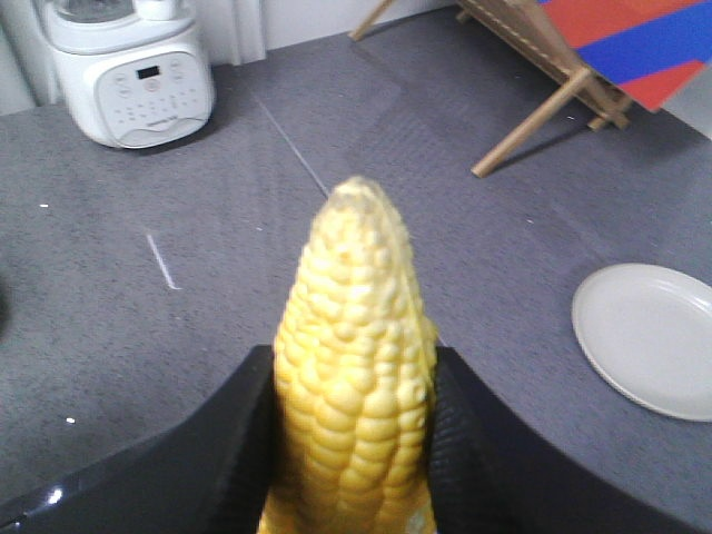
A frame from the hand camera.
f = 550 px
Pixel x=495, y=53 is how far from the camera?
1023 millimeters
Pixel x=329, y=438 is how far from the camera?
100 millimeters
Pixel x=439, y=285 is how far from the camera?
662 millimeters
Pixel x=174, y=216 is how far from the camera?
750 millimeters
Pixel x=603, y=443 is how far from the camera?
538 millimeters
